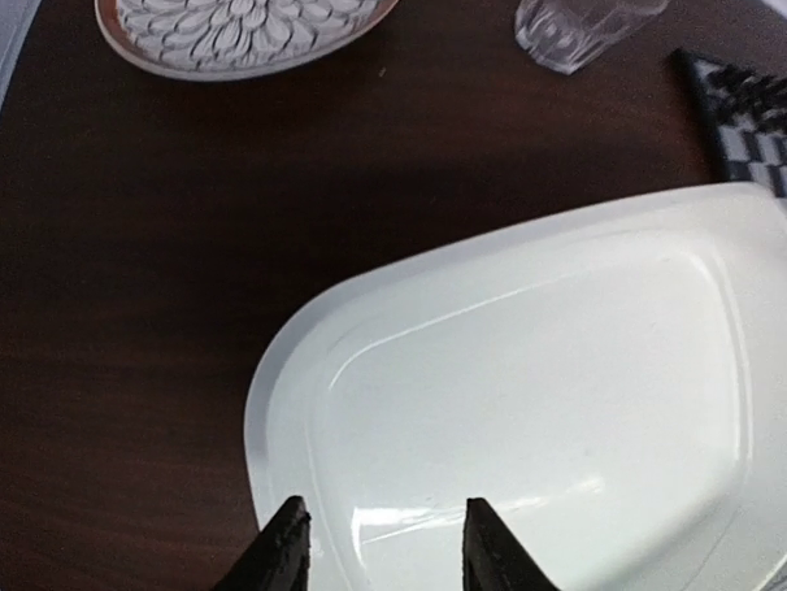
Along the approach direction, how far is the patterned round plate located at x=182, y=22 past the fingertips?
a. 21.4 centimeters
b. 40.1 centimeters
a
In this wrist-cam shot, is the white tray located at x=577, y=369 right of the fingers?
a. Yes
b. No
a
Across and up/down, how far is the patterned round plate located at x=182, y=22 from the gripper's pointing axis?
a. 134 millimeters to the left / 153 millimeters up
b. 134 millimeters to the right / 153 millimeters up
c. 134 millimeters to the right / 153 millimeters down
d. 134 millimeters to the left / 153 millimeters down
a
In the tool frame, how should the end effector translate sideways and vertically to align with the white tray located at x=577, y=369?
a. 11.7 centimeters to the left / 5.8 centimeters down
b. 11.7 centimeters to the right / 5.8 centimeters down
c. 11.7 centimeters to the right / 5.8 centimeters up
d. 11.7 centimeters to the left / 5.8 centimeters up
b
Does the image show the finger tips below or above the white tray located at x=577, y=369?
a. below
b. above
a
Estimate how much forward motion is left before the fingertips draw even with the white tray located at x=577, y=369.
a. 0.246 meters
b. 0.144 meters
b
